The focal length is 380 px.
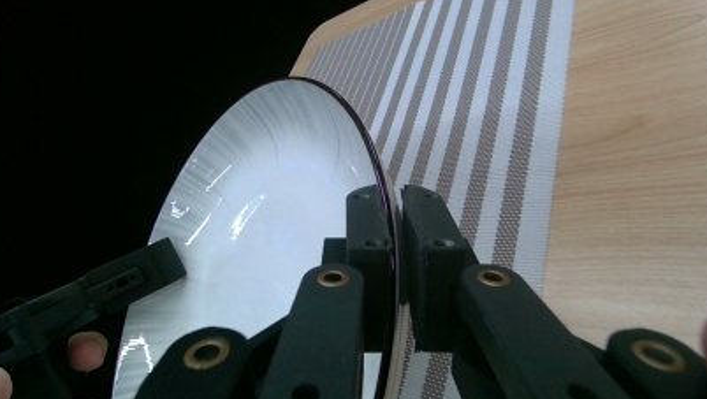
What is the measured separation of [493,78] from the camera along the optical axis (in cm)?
26.2

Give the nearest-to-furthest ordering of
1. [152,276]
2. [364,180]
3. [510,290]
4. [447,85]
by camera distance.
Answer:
[510,290], [364,180], [152,276], [447,85]

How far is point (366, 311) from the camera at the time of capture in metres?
0.08

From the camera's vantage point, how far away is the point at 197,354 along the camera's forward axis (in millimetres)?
56

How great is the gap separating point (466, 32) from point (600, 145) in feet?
0.54

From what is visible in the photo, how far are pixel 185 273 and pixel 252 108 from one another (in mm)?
97

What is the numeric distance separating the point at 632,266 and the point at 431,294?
13.0cm

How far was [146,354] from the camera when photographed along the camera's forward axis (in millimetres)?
199

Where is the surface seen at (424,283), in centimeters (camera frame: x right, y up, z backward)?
(1.4, -1.7, -7.6)

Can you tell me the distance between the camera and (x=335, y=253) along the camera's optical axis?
0.286 feet

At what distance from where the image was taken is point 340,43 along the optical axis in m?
0.45

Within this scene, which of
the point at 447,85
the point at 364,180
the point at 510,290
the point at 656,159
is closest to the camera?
the point at 510,290

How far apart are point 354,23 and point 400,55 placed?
0.14 m

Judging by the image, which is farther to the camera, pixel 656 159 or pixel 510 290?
pixel 656 159

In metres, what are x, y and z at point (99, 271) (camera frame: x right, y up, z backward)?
(-0.123, -0.035, -0.187)

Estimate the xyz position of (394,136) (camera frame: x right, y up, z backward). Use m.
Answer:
(0.032, 0.050, -0.298)

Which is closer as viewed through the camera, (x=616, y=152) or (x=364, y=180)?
(x=364, y=180)

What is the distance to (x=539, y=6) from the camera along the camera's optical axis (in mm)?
271

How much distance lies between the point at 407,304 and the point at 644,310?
12.1cm

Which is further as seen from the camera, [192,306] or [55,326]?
[192,306]

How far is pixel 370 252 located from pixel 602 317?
13.1 cm

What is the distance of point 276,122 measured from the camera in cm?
18.1

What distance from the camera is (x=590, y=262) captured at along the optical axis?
0.549 feet
